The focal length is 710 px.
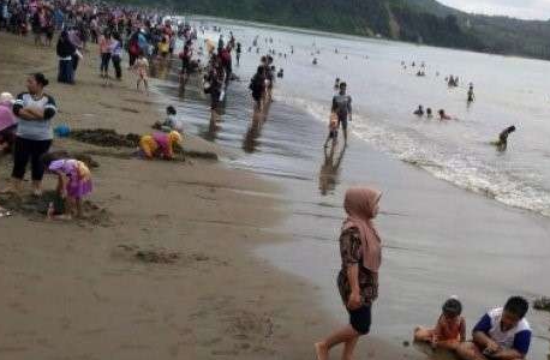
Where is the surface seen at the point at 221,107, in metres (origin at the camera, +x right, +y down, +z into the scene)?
(-1.72, -2.35, 23.07)

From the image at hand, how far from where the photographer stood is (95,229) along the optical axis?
8.11 m

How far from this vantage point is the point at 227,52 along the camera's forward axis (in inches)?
937

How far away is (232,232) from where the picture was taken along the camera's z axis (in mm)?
9116

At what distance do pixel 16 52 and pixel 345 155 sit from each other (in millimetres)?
16544

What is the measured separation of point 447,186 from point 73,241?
9.61 m

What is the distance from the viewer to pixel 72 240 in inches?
299

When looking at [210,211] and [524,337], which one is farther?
[210,211]

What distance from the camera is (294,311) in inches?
263

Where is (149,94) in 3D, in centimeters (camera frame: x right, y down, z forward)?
(-408, -279, 2334)

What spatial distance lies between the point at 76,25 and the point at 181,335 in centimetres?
4250

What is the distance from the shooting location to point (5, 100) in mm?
11061

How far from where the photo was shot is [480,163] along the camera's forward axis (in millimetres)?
20489

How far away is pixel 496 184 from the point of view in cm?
1705

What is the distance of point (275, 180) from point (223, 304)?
650 centimetres

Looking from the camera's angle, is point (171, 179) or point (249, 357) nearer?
point (249, 357)

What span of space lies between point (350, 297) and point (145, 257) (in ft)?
9.70

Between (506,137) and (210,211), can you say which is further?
(506,137)

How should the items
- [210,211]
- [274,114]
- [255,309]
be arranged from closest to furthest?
[255,309], [210,211], [274,114]

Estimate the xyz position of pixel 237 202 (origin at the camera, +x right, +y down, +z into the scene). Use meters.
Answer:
(-0.57, 0.34, 10.76)

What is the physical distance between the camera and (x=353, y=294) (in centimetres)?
512

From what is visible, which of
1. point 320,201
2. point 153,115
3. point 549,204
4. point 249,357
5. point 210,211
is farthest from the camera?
point 153,115

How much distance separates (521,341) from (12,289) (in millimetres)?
4412
